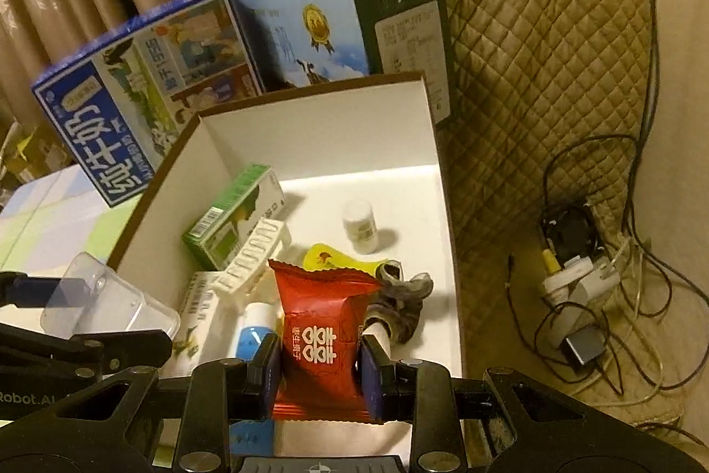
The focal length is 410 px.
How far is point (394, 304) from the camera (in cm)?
29.3
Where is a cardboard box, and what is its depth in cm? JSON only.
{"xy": [121, 99], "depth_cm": 46.0}
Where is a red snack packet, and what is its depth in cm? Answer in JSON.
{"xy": [324, 303], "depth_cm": 13.6}
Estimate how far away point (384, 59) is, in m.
0.371
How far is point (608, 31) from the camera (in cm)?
43.3
